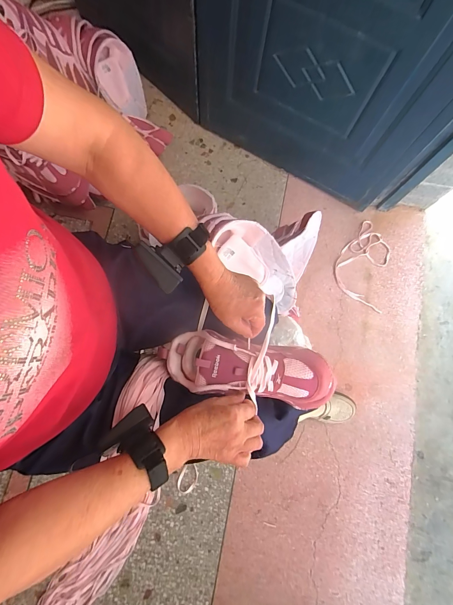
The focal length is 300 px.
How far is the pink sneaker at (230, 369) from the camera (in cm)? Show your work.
Opposite edges: (157, 354), (334, 382)
True size across the line of sight ≈ 28.2 cm
Size in pixels = √((334 − 157)² + (382 − 354)²) = 179 px
Distance = focal length × true size ÷ size in pixels = 300 × 28.2 ÷ 179 = 47.3 cm
